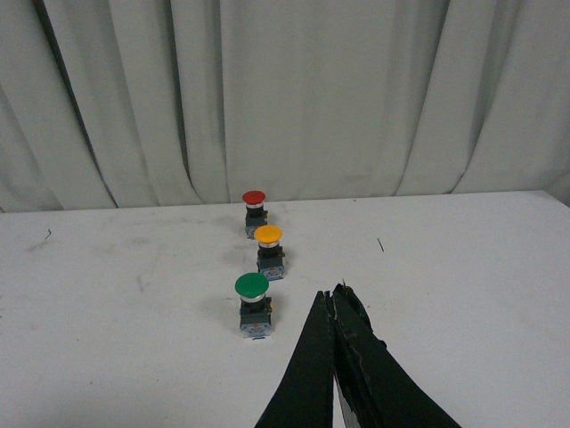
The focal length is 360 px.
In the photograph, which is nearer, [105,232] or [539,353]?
[539,353]

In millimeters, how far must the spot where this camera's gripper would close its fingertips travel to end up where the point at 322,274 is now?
431

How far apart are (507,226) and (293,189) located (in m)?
0.39

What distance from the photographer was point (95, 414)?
1.160 ft

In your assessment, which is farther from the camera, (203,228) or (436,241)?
(203,228)

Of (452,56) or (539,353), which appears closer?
(539,353)

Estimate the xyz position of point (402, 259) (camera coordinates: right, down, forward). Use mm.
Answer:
(180, 63, 550)

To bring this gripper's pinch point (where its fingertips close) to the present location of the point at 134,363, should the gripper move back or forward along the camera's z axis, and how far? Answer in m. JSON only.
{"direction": "forward", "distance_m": 0.302}

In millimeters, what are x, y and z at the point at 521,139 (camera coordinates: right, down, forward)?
(425, -142, 635)

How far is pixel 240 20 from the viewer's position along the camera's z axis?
1.668 feet

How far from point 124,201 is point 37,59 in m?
0.28

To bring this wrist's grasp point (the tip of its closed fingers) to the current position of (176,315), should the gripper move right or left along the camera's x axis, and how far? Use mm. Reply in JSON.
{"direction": "left", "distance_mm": 151}

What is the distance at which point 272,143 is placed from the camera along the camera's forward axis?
2.067 feet

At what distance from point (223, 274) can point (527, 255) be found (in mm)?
470

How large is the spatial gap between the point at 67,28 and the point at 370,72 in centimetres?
45.6

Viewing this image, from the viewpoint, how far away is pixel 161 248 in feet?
1.94

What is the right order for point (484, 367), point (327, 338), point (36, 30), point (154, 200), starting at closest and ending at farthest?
point (327, 338)
point (484, 367)
point (36, 30)
point (154, 200)

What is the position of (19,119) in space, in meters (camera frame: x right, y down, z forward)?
(-0.448, -0.167, 0.590)

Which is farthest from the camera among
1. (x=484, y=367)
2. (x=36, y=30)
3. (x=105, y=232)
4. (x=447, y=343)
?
(x=105, y=232)

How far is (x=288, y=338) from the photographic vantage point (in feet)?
1.40

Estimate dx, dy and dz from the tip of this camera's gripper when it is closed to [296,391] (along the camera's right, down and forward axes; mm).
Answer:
(-6, 9, -36)

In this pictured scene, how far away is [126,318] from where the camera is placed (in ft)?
1.51

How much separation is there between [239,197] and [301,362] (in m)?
0.65

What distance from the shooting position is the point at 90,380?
0.39 metres

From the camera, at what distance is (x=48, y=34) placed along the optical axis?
540mm

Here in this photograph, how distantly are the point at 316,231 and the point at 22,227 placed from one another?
1.806ft

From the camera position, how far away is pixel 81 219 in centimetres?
67.9
